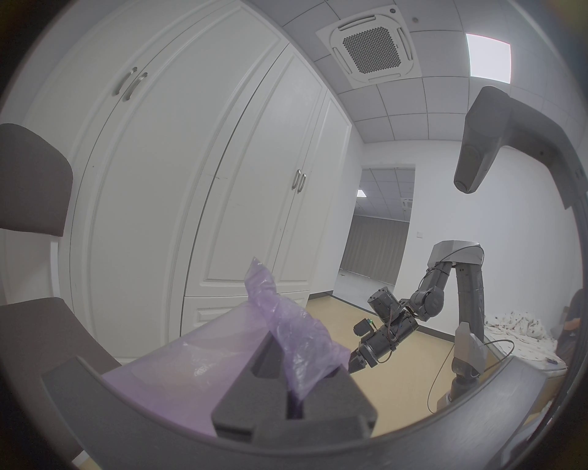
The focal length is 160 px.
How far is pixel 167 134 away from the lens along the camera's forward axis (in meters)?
0.347

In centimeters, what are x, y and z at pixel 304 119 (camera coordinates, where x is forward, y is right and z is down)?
(73.9, 6.0, -62.8)

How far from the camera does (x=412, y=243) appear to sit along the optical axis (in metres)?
1.931

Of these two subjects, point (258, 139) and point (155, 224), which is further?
point (258, 139)

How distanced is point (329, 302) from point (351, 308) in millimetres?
340

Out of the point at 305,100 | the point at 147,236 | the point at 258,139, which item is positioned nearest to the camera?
the point at 147,236

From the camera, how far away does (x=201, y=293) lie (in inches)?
20.89

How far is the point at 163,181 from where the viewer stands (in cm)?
37.9

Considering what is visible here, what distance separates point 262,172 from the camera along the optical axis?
0.633 meters

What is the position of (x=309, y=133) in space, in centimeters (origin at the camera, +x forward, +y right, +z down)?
(78.2, 8.5, -56.6)

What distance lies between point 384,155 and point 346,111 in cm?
99.7

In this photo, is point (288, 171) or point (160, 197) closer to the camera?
point (160, 197)

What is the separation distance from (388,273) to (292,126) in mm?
4833

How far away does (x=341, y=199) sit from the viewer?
2.324m

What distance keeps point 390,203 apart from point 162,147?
5830 millimetres

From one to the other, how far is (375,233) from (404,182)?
1.759 meters

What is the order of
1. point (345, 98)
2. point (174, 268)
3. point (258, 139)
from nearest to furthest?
point (174, 268) → point (258, 139) → point (345, 98)

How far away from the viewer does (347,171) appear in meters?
2.324

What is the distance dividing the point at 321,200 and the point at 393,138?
2.501 meters

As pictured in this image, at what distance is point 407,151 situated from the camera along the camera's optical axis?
6.905ft

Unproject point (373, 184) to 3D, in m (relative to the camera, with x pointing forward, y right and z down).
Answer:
(4.103, 2.251, -1.469)

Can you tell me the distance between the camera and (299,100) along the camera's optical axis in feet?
2.236

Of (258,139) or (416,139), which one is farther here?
(416,139)
